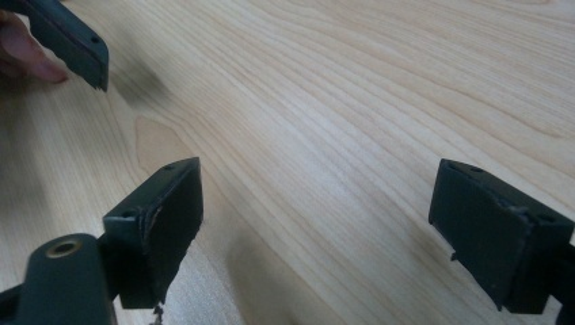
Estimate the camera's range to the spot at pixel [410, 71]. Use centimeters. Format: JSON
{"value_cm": 15.4}
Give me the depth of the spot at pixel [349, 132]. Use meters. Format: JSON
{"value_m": 0.137}
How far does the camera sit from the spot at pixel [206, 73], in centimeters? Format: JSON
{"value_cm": 17.1}
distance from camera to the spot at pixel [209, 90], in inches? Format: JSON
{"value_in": 6.5}
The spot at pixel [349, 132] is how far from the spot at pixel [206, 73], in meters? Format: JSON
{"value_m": 0.091}
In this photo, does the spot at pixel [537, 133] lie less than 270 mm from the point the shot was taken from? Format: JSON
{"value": true}
